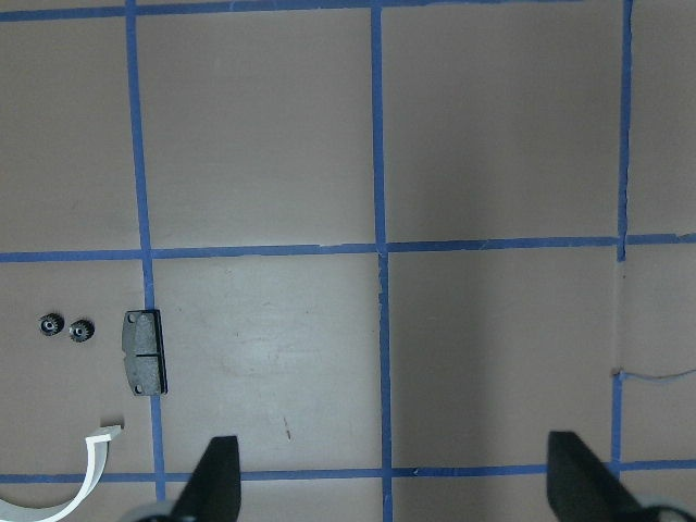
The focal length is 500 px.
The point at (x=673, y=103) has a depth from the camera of 0.497 meters.
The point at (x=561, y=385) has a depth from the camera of 0.525 meters.
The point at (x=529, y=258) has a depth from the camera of 0.512 meters.
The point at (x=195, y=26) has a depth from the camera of 0.493 meters.
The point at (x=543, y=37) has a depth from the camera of 0.492 meters.
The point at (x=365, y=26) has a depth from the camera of 0.492 meters.
